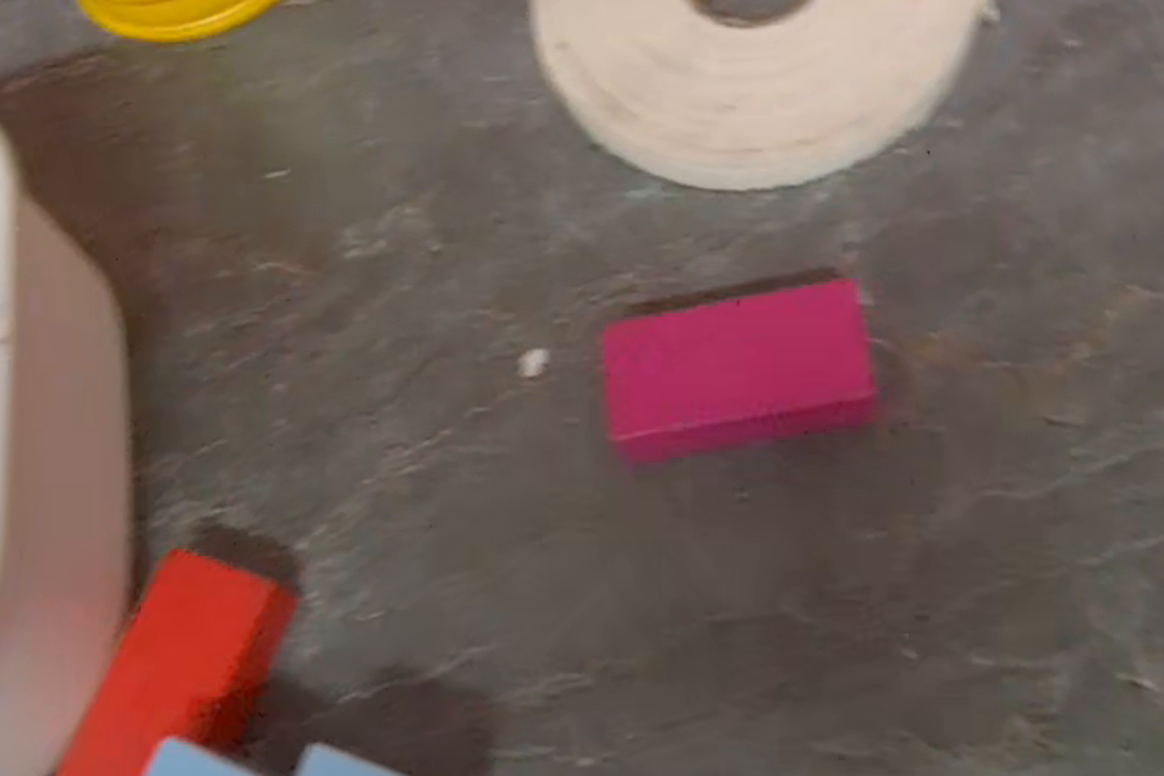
Grasp planning: width of the pink block seen at x=747, y=366?

Probably around 0.031 metres.

How far away does the pink block seen at x=747, y=366 sit from the point where this was shot?

Somewhere near 0.267 metres.

Check the length of the pink block seen at x=747, y=366.

It comes to about 0.060 metres.

